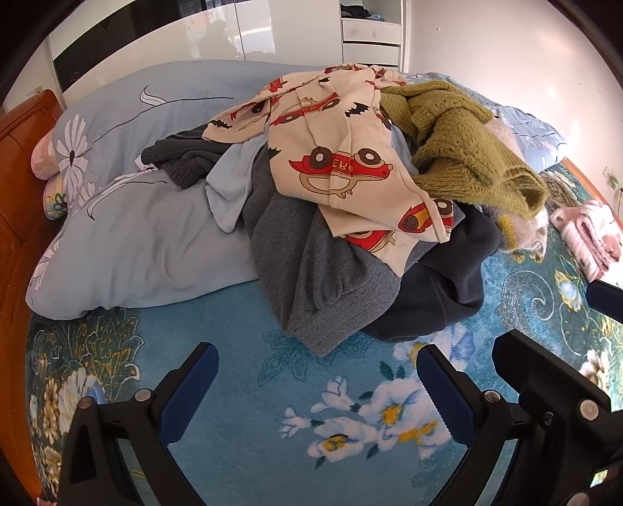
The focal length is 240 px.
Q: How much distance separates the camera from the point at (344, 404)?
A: It's about 0.225 metres away.
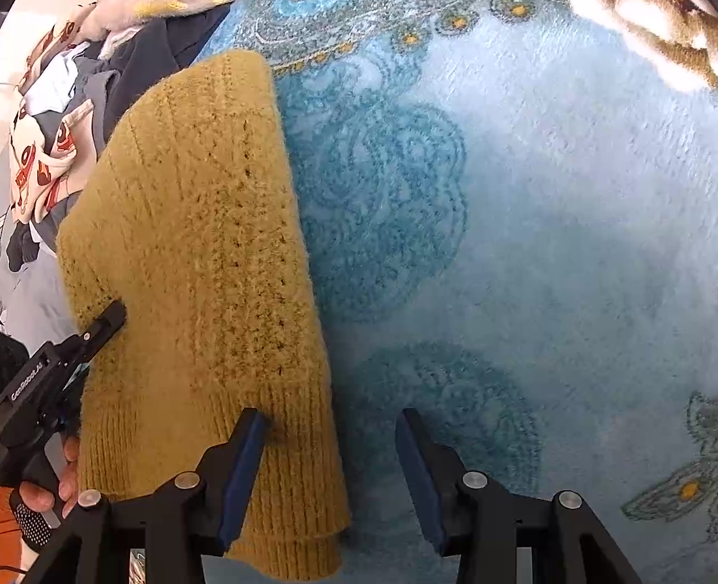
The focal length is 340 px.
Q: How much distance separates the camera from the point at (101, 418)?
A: It's about 0.140 metres away.
